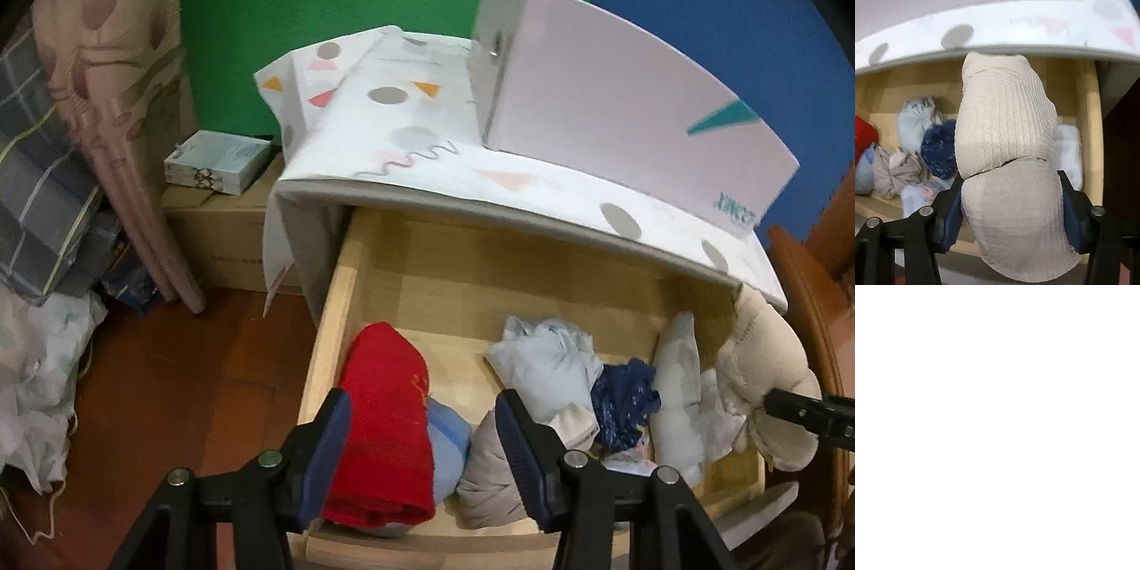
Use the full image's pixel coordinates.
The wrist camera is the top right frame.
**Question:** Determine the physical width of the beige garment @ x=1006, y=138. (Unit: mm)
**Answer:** About 49 millimetres across.

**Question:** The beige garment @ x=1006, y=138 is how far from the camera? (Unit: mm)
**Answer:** It's about 94 millimetres away.

